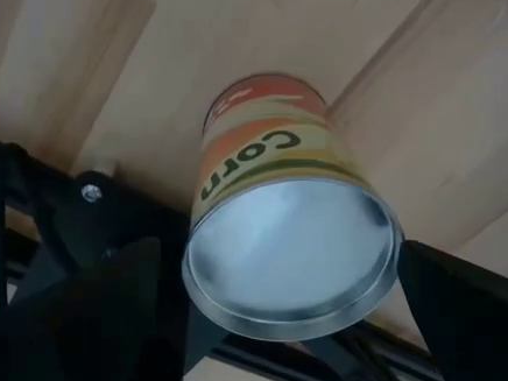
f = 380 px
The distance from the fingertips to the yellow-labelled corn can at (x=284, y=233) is 8 millimeters.
